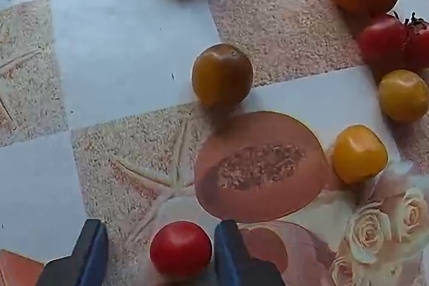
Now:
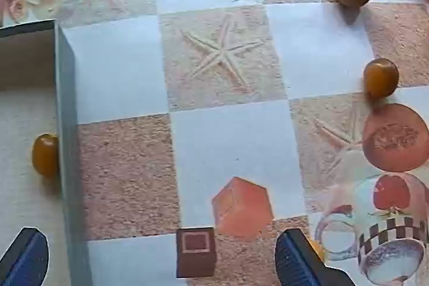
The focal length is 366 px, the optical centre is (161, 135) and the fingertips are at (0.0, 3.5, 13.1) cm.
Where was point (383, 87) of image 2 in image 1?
[223, 89]
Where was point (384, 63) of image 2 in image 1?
[223, 51]
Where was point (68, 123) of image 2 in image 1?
out of view
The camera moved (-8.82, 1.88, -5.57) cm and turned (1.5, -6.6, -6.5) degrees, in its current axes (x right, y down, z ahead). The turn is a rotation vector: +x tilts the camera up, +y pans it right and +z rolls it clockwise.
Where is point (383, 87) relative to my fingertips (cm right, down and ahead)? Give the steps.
Same point in image 1: (223, 89)
Lens distortion: too large to triangulate
Estimated depth ≈ 17.7 cm
Right of the camera ≈ 12.5 cm
Down from the camera ≈ -2.7 cm
From the fingertips = (right, down, depth) - fingertips = (12.5, -2.7, 17.7) - (0.0, 3.5, 13.1) = (12.5, -6.2, 4.6) cm
Would closing now pinch that exact spot? no
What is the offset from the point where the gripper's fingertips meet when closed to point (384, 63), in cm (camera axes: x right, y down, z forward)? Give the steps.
Same point in image 1: (223, 51)
Lens distortion: too large to triangulate
Estimated depth ≈ 17.5 cm
Right of the camera ≈ 12.5 cm
Down from the camera ≈ -4.1 cm
From the fingertips = (right, down, depth) - fingertips = (12.5, -4.1, 17.5) - (0.0, 3.5, 13.1) = (12.5, -7.6, 4.4) cm
Would closing now pinch that exact spot? no
